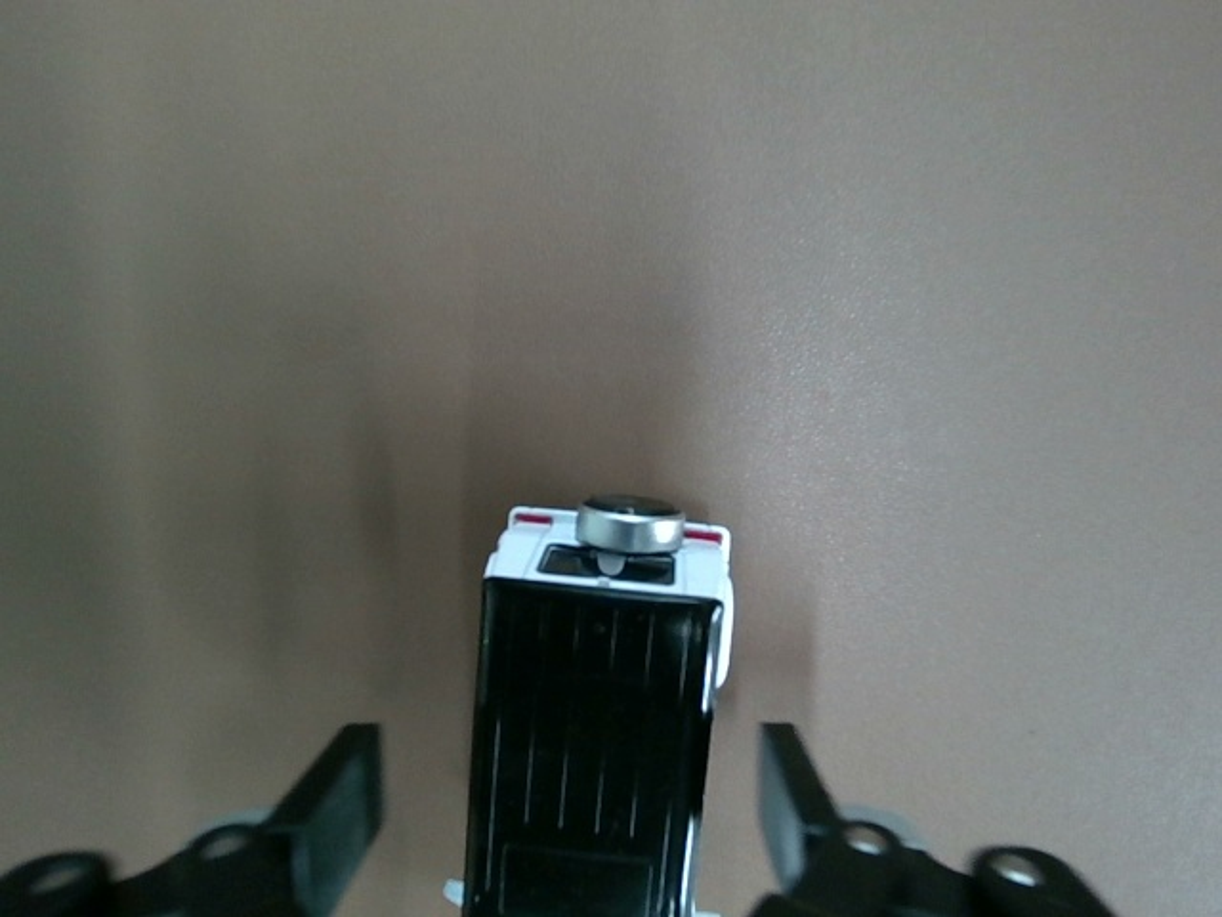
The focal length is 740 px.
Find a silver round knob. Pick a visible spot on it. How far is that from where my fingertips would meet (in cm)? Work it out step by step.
Where the fingertips would meet: pixel (570, 746), depth ≈ 16.4 cm
Silver round knob: pixel (621, 524), depth ≈ 13.9 cm
Forward = object depth − fingertip depth = 13.9 − 16.4 = -2.5 cm
Right of the fingertips ≈ 1.1 cm
Down from the fingertips ≈ -5.1 cm
Distance = √(forward² + right² + down²) = √((-2.5)² + 1.1² + (-5.1)²) = 5.8 cm
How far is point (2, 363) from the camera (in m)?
0.181
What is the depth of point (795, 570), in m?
0.174
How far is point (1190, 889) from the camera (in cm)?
17.6
